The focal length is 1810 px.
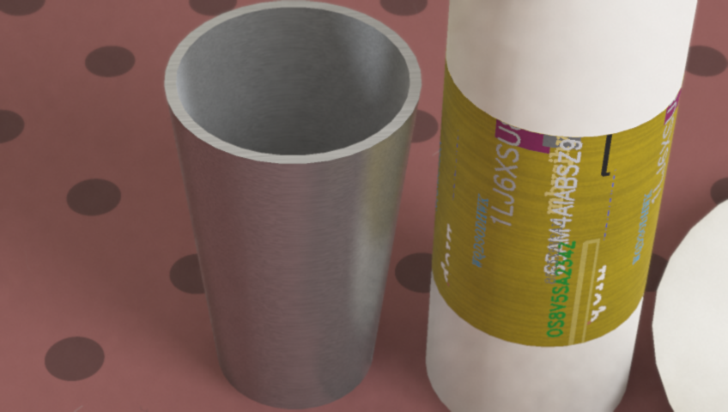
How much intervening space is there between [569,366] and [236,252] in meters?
0.097

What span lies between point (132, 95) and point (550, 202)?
21.6cm

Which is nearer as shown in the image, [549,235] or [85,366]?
[549,235]

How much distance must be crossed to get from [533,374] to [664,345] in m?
0.046

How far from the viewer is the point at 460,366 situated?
507mm

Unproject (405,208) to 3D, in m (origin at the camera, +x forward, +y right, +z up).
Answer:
(0.584, 0.013, -0.001)

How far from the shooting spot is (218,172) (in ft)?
1.488

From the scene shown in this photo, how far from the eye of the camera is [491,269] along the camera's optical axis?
0.474 m

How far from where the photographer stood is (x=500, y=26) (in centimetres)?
42.4

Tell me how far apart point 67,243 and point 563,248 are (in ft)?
0.590

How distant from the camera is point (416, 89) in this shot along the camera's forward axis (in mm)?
465

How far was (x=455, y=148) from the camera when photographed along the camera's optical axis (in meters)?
0.461

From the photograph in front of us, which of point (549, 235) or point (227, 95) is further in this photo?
point (227, 95)

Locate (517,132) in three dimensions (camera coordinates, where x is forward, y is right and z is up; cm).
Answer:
(43.9, 3.7, 1.8)

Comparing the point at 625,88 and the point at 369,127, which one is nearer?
the point at 625,88

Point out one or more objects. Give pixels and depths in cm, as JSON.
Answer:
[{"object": "cup", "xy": [294, 214], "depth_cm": 45.7}]

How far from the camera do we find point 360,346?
514 mm

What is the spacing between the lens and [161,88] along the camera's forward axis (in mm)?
625
